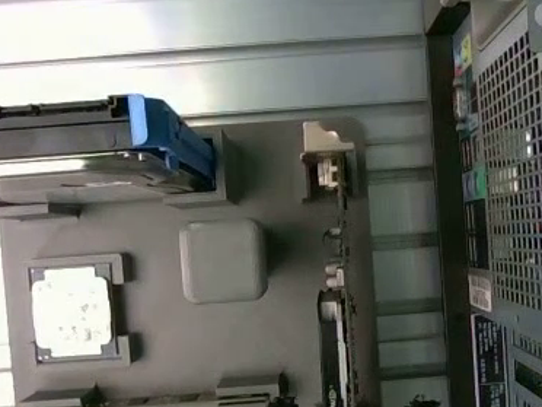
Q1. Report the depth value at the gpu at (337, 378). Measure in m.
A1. 0.261m

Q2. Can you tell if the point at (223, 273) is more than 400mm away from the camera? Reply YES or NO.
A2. NO

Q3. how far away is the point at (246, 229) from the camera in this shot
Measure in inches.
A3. 8.0in

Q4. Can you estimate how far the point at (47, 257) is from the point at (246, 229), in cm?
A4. 18.5cm

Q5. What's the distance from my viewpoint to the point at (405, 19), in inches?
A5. 13.6in

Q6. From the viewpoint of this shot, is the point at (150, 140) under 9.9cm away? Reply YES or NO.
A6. NO

